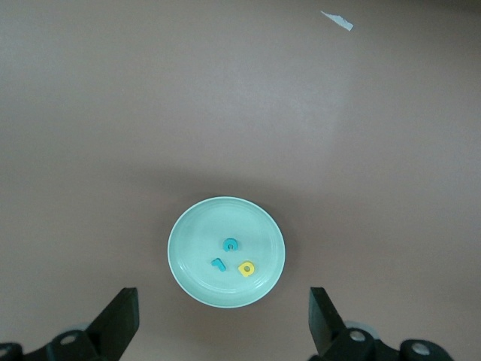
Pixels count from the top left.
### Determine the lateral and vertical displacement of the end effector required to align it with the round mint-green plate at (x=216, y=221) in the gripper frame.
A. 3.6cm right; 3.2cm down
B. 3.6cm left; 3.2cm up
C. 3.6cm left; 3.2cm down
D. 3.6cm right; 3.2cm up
C.

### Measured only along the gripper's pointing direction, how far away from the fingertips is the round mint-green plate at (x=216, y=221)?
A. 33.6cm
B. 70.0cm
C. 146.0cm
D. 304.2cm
A.

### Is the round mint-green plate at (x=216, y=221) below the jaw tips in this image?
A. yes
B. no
B.

